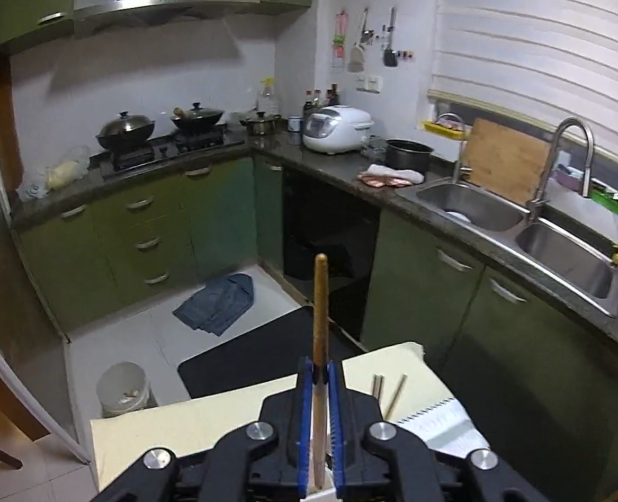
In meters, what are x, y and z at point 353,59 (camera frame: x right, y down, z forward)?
(0.241, -1.103, 1.616)

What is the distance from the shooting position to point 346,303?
142.7 cm

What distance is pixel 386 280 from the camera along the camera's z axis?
1.159m

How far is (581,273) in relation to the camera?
81.6 cm

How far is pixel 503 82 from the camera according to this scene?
3.547 feet

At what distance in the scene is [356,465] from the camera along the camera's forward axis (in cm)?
6.4

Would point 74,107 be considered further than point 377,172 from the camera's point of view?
Yes

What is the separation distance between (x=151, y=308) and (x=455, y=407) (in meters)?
1.722

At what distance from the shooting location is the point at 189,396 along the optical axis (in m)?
1.255

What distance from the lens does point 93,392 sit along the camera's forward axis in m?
1.205

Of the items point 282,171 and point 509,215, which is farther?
point 282,171

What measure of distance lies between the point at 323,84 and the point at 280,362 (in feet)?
5.229

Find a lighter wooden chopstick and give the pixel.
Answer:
[320,306]

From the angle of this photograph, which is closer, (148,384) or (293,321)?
(148,384)

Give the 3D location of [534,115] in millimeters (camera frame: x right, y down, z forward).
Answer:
(913, -591, 1023)

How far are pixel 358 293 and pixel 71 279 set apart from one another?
1.414 metres

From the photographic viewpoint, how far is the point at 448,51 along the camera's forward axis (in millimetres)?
1227

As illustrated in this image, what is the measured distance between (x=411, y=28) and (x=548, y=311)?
4.630 feet
